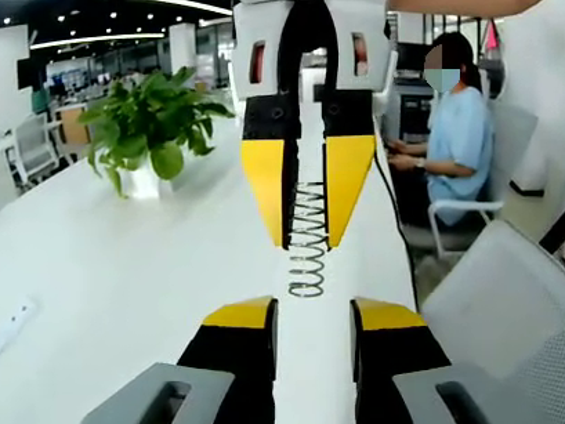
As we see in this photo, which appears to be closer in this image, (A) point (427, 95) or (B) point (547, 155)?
(B) point (547, 155)

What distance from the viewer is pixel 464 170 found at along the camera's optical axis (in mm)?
889

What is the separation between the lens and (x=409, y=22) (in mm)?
4716

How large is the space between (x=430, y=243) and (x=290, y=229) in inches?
40.80

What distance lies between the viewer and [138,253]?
48.8 cm

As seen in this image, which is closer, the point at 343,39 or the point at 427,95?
the point at 343,39

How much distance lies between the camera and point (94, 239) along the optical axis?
521mm

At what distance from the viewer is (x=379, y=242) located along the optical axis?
1.584 ft

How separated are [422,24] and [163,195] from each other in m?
6.363

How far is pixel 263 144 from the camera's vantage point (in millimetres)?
124

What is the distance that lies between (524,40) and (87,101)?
18.780ft

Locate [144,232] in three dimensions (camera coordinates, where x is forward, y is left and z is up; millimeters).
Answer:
(544, 277, -48)

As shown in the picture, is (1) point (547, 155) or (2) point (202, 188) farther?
(1) point (547, 155)

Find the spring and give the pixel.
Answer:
[308,264]

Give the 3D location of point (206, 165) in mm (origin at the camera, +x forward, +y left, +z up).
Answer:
(844, 227, 135)

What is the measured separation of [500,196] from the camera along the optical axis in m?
0.872

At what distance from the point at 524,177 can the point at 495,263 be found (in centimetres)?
261.6

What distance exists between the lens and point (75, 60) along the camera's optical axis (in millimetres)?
4670
